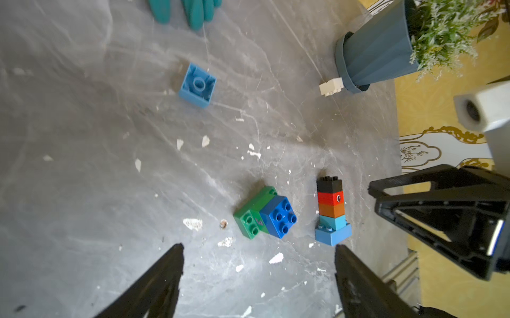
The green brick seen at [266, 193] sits 14.2 cm from the gripper's fingertips.
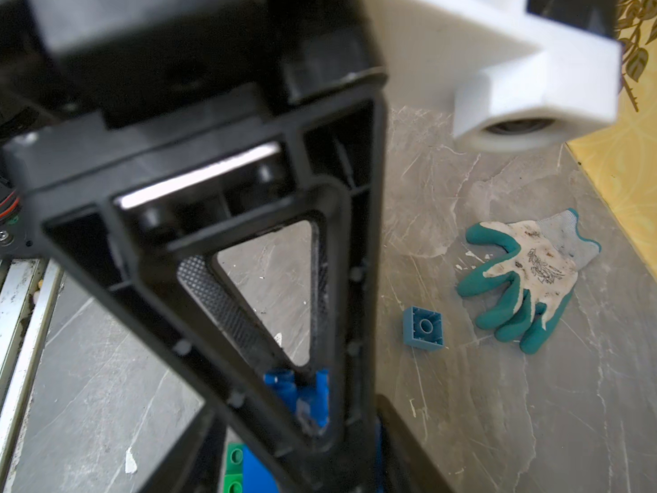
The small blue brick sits 24.5 cm from the gripper's fingertips.
